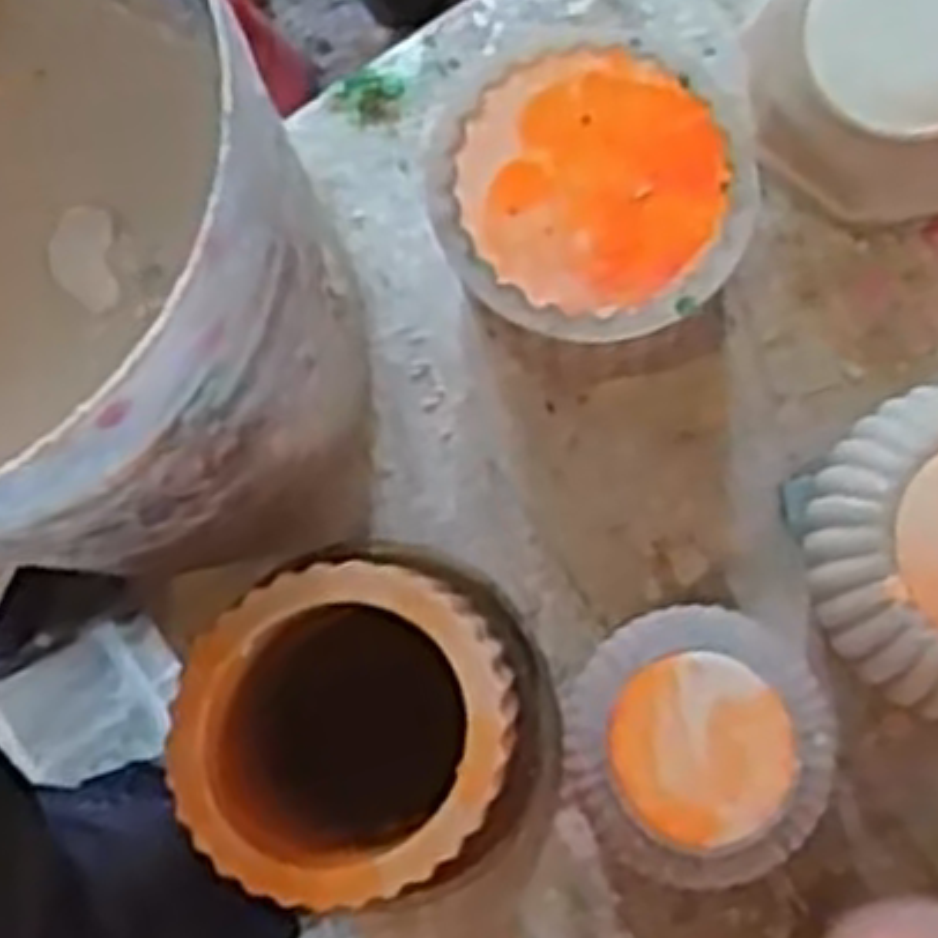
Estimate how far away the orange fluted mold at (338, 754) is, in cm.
47.4
